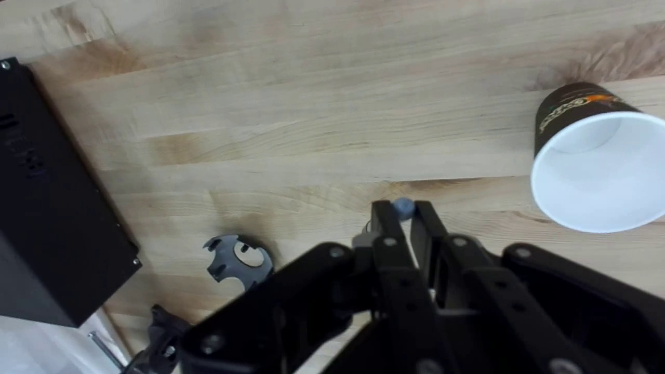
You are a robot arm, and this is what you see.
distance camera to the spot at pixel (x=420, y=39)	33.8 centimeters
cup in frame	Yes
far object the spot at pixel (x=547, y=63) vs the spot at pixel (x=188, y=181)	The spot at pixel (x=188, y=181)
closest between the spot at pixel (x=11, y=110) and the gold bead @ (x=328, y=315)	No gold bead in this image
